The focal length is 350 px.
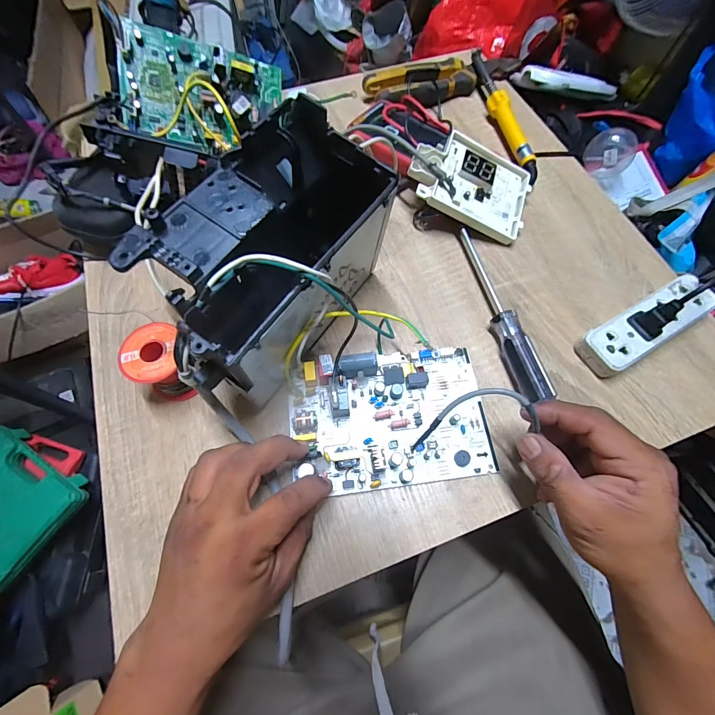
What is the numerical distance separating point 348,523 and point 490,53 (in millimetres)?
1079

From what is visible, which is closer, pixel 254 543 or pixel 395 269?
pixel 254 543

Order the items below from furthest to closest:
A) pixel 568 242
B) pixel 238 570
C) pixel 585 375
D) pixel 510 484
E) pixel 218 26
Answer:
1. pixel 218 26
2. pixel 568 242
3. pixel 585 375
4. pixel 510 484
5. pixel 238 570

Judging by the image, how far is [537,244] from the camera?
15.41 inches

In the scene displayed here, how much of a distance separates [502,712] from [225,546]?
0.33m

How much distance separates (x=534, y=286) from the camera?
0.37 metres

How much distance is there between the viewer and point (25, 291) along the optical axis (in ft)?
3.00

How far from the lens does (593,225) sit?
1.325 feet

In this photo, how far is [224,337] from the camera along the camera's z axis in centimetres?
23.4

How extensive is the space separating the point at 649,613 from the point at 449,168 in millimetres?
415

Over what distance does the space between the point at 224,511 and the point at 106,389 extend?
197 mm

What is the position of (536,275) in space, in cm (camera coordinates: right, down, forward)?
(19.3, -8.8, 37.6)

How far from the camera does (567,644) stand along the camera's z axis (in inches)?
13.72

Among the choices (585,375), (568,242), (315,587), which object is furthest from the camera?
(568,242)

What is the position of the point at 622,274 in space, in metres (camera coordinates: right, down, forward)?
(0.285, -0.089, 0.376)

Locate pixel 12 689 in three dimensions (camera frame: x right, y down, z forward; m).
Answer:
(-0.629, 0.605, 0.636)

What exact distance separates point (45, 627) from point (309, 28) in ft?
5.41

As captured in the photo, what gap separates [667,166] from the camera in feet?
2.64

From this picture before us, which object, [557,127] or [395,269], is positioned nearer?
[395,269]

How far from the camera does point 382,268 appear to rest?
1.244ft

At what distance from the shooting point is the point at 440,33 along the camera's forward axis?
2.762ft

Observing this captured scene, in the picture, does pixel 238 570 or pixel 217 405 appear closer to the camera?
pixel 238 570

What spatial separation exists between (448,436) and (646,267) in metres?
0.29
